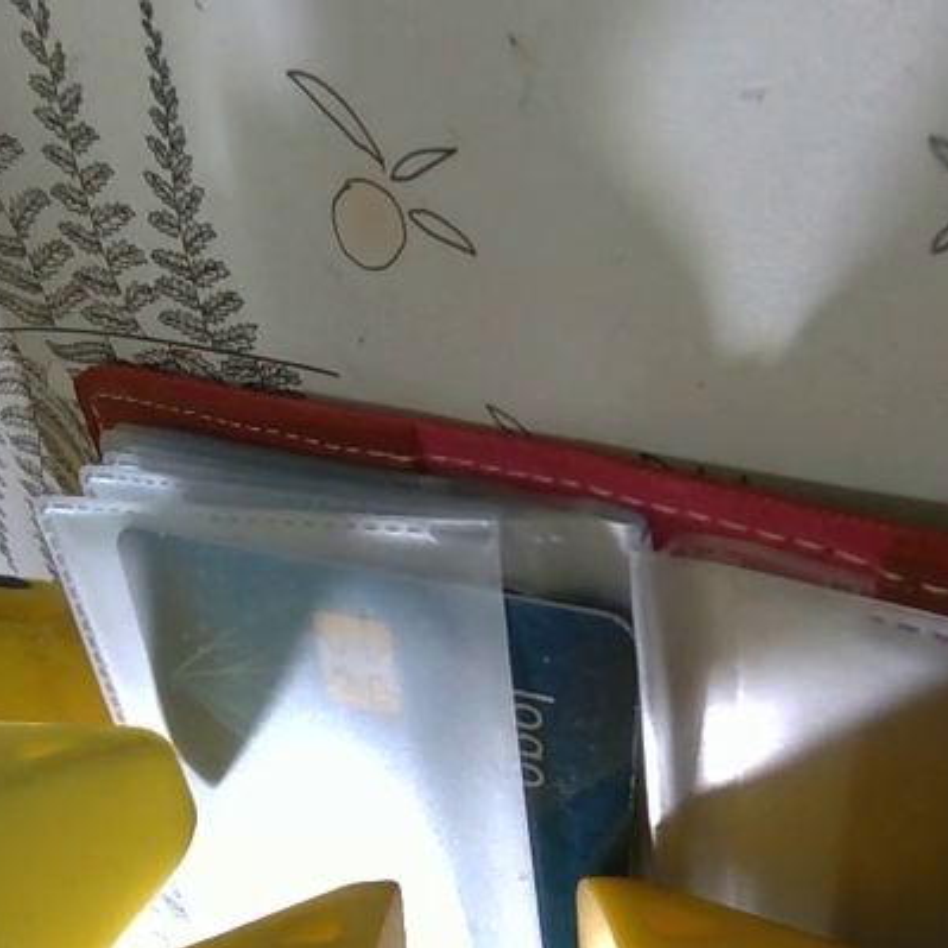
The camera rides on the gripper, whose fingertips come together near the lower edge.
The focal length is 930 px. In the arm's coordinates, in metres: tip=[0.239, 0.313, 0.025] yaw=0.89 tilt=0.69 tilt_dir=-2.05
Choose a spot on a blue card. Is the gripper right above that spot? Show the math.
Blue card: pixel (571, 713)
Spot straight below the gripper: (528, 891)
Error right in the image ≈ 0.003 m
Error up in the image ≈ 0.025 m
Image right, in the arm's axes = (cos(yaw), sin(yaw)) = (cos(0.89), sin(0.89)) = (0.629, 0.777)
Image up, in the arm's axes = (-sin(yaw), cos(yaw)) = (-0.777, 0.629)
Move = error right × image right + error up × image up = 0.003 × (0.629, 0.777) + 0.025 × (-0.777, 0.629) = (-0.018, 0.018) m
New position = tip + move = (0.239, 0.313) + (-0.018, 0.018) = (0.221, 0.331) m
Distance to move = √((-0.018)² + 0.018²) = 0.025 m
Lined up (within 0.02 m)? 0.025 ≥ 0.02, so no
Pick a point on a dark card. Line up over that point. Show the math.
Dark card: pixel (253, 645)
Spot straight below the gripper: (528, 891)
Error right in the image ≈ -0.034 m
Error up in the image ≈ 0.019 m
Image right, in the arm's axes = (cos(yaw), sin(yaw)) = (cos(0.89), sin(0.89)) = (0.629, 0.777)
Image up, in the arm's axes = (-sin(yaw), cos(yaw)) = (-0.777, 0.629)
Move = error right × image right + error up × image up = -0.034 × (0.629, 0.777) + 0.019 × (-0.777, 0.629) = (-0.036, -0.014) m
New position = tip + move = (0.239, 0.313) + (-0.036, -0.014) = (0.203, 0.299) m
Distance to move = √((-0.036)² + (-0.014)²) = 0.039 m
Already lined up (within 0.02 m)? 0.039 ≥ 0.02, so no
